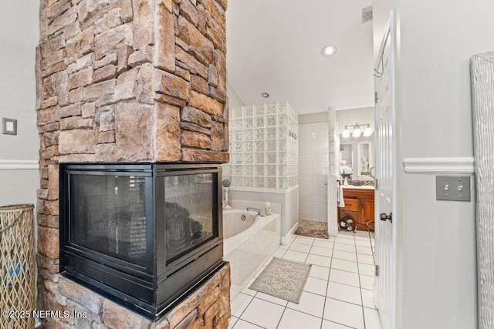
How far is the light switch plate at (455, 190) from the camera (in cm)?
96.9
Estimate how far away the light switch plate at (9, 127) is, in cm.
135.3
